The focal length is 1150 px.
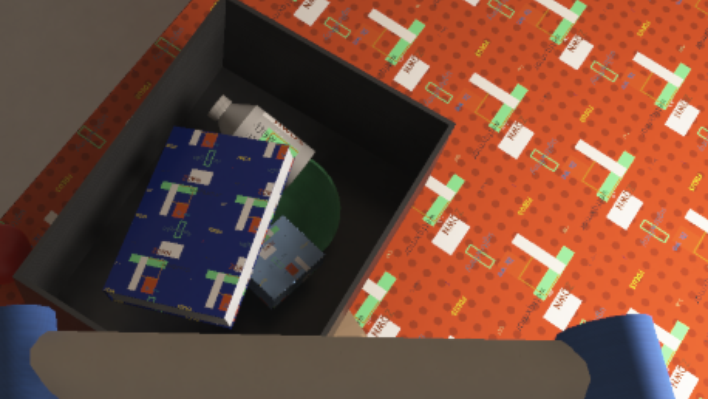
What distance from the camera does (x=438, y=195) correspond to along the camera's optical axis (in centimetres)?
142.0

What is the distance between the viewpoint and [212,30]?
1308mm

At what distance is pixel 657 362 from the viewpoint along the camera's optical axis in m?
0.628

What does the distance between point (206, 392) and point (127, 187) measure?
0.728 meters

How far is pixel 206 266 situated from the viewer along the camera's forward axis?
3.888ft

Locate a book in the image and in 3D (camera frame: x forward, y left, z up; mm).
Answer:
(200, 226), at (1211, 163, -29)

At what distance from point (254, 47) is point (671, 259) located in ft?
1.850

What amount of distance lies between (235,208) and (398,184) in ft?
0.887

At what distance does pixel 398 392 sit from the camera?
63.5 centimetres

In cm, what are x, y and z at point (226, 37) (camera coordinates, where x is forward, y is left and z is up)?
(137.0, 15.3, 19.4)

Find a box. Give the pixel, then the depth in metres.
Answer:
(283, 262), 1.283 metres

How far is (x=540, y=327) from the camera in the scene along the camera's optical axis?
1.377 m

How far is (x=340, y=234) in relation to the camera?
138.3cm

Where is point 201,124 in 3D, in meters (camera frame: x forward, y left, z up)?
(1.410, 0.188, 0.093)

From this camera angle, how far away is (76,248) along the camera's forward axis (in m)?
1.278
